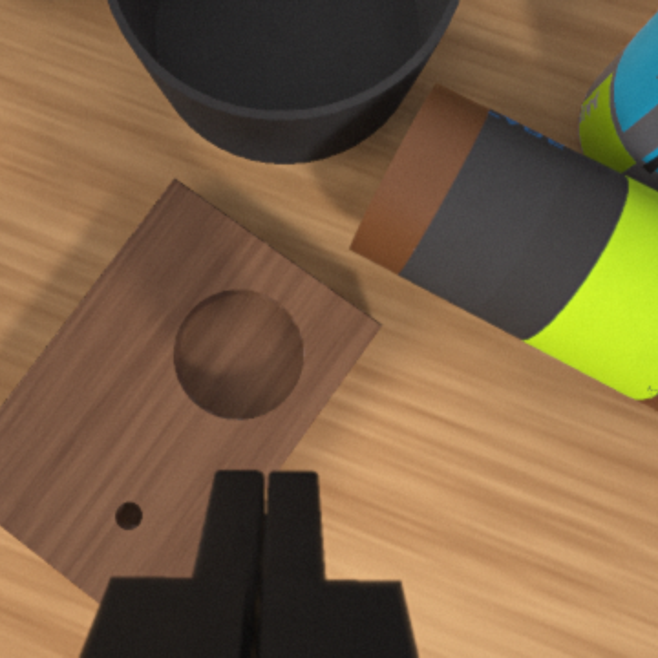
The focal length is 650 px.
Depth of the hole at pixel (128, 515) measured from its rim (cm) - 0.8 cm
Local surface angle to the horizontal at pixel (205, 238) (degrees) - 0°
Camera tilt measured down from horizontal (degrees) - 83°
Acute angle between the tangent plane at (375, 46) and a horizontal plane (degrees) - 0°
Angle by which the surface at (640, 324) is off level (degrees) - 34°
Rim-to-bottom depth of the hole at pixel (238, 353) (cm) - 1.0 cm
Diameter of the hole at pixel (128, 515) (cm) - 0.8 cm
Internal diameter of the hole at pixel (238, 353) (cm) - 3.7 cm
